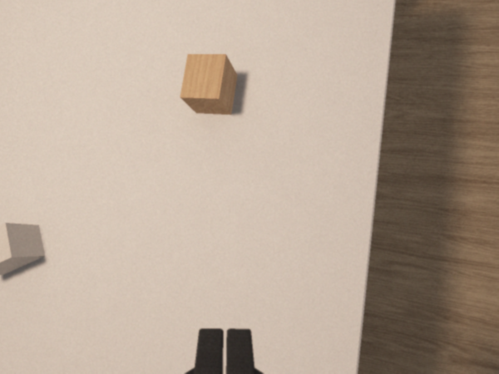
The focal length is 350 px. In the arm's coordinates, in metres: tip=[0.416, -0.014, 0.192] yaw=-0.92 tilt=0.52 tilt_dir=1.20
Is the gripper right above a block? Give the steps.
Block: pixel (209, 84)
Where the gripper would land: (294, 281)
Offset right in the picture ≈ -0.088 m
Offset up in the picture ≈ 0.223 m
Picture right, in the arm's axes = (cos(yaw), sin(yaw)) = (cos(-0.92), sin(-0.92)) = (0.606, -0.796)
Picture up, in the arm's axes = (-sin(yaw), cos(yaw)) = (0.796, 0.606)
Move = offset right × picture right + offset up × picture up = -0.088 × (0.606, -0.796) + 0.223 × (0.796, 0.606) = (0.124, 0.205) m
Target = tip + move = (0.416, -0.014) + (0.124, 0.205) = (0.540, 0.191) m
Length of the move = √(0.124² + 0.205²) = 0.240 m
Lined up (within 0.02 m)? 0.240 ≥ 0.02, so no
